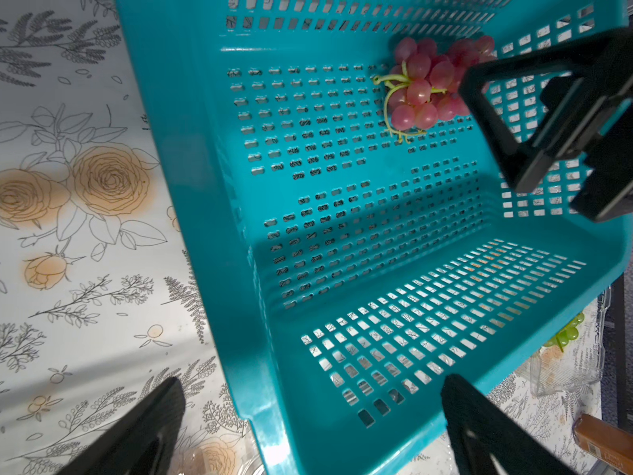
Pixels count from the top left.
Lateral offset direction of the teal basket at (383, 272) relative to the TCP: left or right?
Answer: right
how much further forward from fingertips to the teal basket
A rough figure will do.
Answer: 15 centimeters
